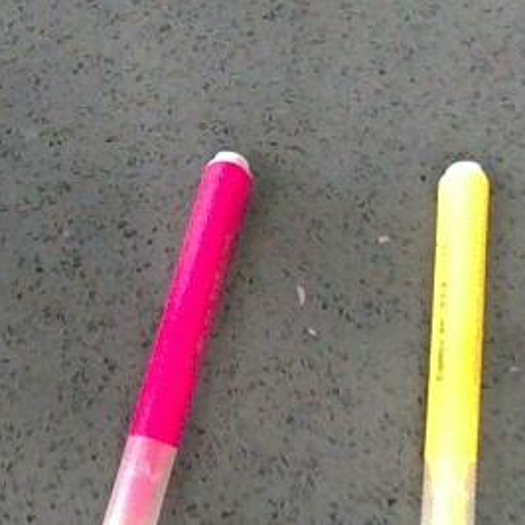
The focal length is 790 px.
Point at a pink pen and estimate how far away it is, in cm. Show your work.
Position in the image: (224, 194)
Edge pixels: (152, 349), (199, 362)
Span in pixels = √((199 − 152)² + (362 − 349)²) = 49 px
Actual span ≈ 1.5 cm
Depth = focal length × actual span ÷ span in pixels = 790 × 1.5 ÷ 49 = 24.2 cm
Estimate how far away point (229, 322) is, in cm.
25.0
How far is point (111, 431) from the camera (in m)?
0.24
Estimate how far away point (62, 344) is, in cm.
24.9
